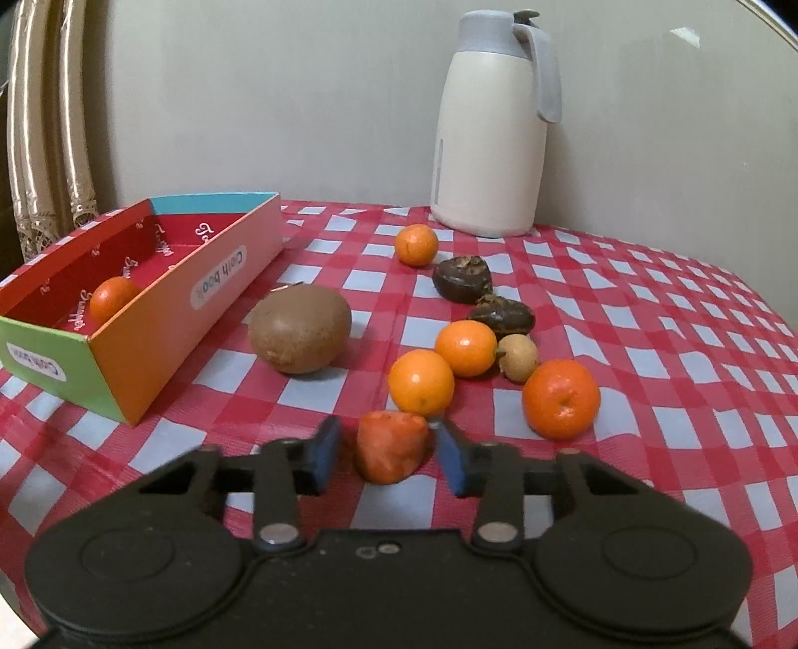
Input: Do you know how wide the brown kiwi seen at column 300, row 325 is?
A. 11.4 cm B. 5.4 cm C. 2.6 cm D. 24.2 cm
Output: B. 5.4 cm
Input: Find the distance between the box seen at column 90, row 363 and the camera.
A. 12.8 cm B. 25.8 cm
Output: A. 12.8 cm
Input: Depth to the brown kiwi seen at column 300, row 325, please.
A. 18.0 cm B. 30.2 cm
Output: A. 18.0 cm
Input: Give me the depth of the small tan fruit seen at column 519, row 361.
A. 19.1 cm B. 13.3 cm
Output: A. 19.1 cm
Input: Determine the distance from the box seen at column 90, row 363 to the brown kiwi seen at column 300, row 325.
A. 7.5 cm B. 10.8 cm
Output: B. 10.8 cm
